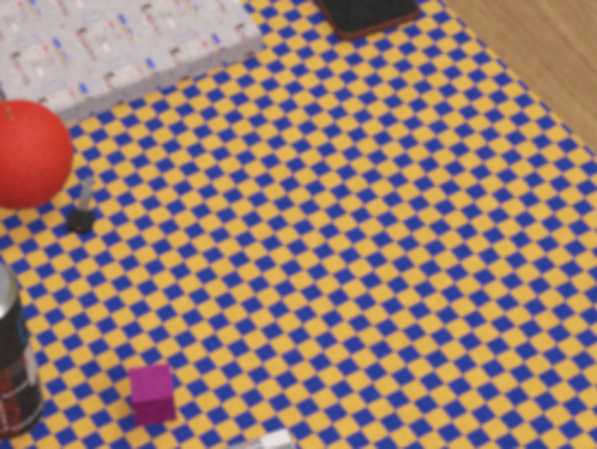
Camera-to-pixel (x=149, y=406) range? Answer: 1.24 m
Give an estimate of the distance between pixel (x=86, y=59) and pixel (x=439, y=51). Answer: 0.27 m
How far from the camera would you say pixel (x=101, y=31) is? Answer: 1.46 m
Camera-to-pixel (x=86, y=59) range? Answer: 1.45 m
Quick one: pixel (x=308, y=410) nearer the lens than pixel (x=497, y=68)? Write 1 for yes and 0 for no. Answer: 1
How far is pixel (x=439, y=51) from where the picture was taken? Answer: 1.46 m
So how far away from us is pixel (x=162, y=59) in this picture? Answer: 1.44 m
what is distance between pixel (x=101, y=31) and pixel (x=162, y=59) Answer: 0.06 m
